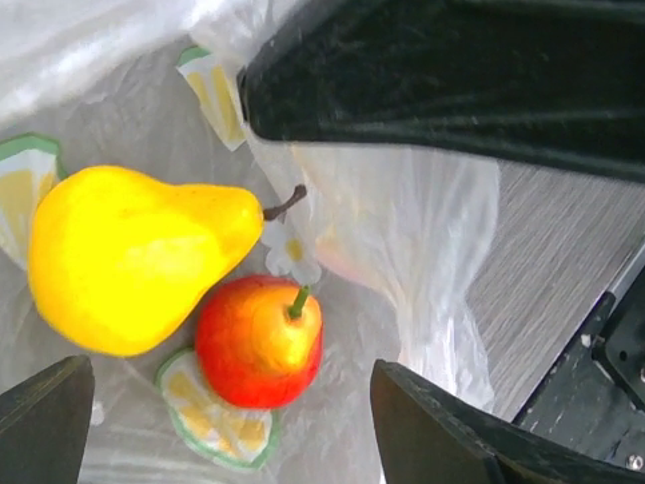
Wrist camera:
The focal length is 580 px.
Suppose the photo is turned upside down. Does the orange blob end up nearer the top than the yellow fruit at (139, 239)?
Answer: yes
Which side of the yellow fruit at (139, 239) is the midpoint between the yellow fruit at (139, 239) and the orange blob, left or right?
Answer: right
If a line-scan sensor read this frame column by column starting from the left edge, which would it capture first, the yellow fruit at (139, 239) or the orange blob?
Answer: the yellow fruit
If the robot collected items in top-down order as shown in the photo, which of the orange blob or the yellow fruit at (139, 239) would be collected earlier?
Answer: the yellow fruit
